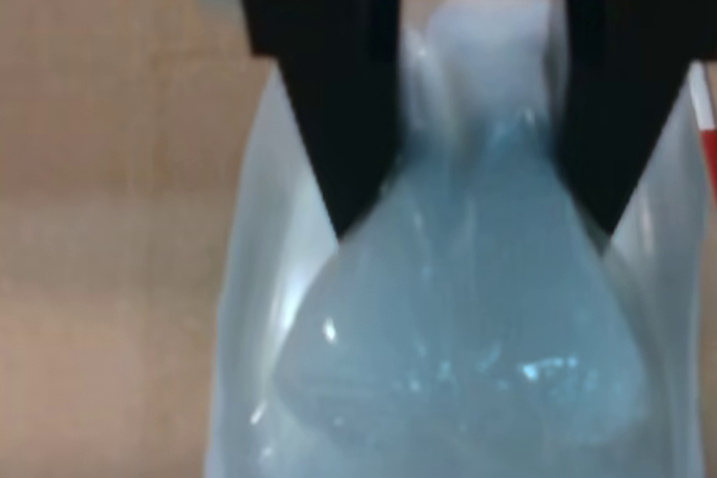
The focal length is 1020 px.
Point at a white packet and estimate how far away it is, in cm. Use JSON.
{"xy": [471, 472], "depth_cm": 11.0}
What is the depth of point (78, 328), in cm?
13.1
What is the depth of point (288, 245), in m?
0.123
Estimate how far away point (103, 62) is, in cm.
14.7
